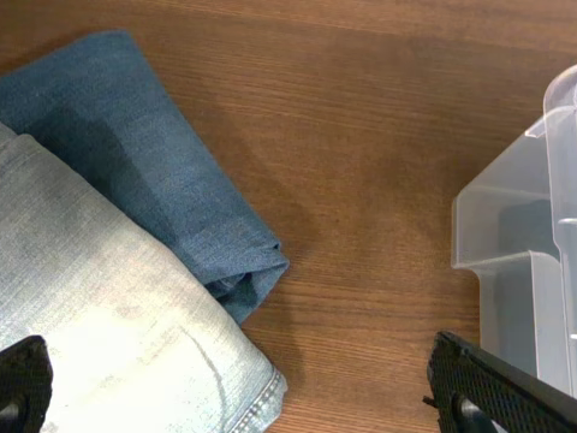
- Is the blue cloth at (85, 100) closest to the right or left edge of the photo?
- Left
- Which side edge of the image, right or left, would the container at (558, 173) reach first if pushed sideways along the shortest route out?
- Right
